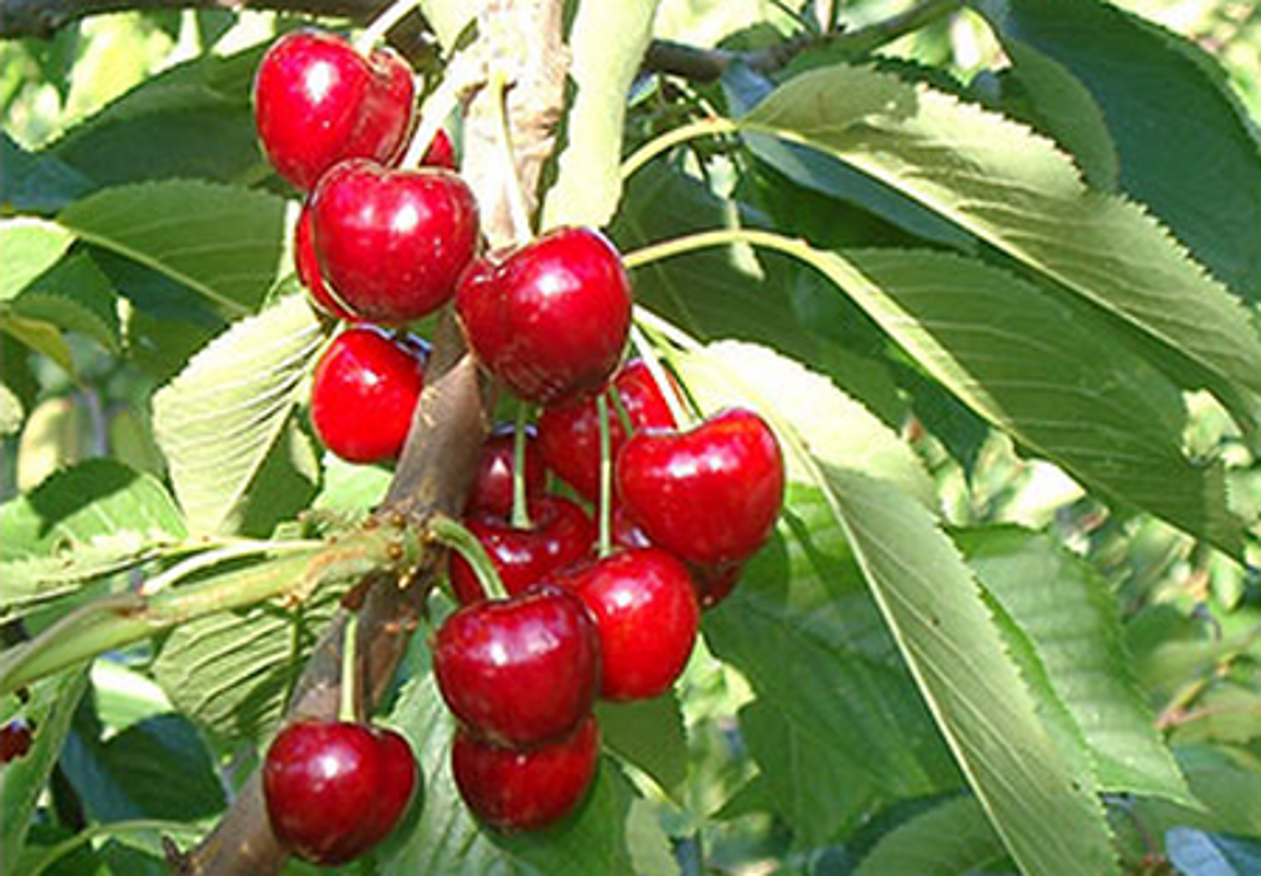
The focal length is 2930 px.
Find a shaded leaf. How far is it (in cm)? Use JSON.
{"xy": [1077, 655], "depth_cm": 47.5}
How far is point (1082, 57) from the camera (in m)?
0.606
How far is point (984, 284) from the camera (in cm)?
48.5
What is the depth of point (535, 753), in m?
0.408
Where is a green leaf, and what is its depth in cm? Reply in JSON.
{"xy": [1043, 380], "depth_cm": 49.0}
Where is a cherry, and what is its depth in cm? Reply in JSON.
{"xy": [549, 315], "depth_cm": 39.0}
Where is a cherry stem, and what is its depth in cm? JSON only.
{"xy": [509, 158], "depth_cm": 40.9}
